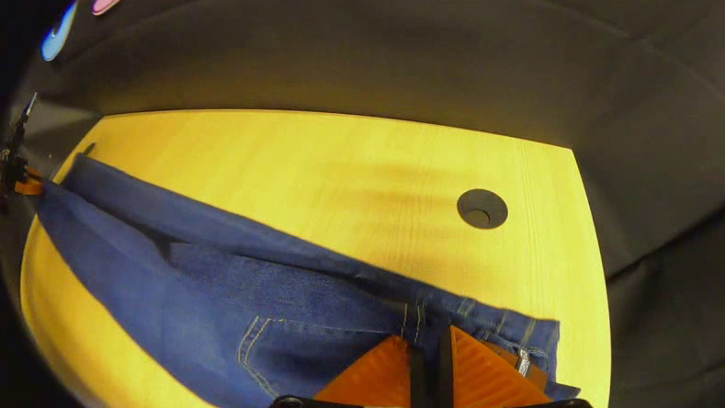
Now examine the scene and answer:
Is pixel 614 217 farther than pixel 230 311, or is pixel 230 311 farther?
pixel 614 217

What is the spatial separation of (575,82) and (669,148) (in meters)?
0.17

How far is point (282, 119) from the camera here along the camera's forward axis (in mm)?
380

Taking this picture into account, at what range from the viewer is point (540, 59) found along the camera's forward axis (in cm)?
22.1

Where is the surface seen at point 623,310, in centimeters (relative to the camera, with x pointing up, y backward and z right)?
(-20.8, -31.7, 42.7)

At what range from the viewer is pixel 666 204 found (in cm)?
24.0

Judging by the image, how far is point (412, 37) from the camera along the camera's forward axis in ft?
0.81

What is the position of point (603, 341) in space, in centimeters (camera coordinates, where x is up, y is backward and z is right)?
(-13.8, -16.2, 19.9)

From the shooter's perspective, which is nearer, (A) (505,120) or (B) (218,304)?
(B) (218,304)

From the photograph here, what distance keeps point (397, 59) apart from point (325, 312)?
0.916 feet

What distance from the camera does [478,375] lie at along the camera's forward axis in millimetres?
86

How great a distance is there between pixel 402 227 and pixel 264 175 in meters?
0.17

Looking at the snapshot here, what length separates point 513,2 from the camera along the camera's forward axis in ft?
0.59

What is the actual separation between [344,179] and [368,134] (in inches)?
3.17

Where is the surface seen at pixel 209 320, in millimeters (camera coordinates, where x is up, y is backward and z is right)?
(-94, -182, -118)

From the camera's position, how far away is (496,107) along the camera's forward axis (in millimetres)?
296

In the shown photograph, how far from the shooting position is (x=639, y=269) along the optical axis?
0.31 metres

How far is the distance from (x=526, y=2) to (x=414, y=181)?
0.777 ft

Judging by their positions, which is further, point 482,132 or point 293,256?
point 482,132

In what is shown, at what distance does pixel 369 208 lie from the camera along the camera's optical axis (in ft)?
0.93

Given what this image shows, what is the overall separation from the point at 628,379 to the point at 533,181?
44.3 centimetres
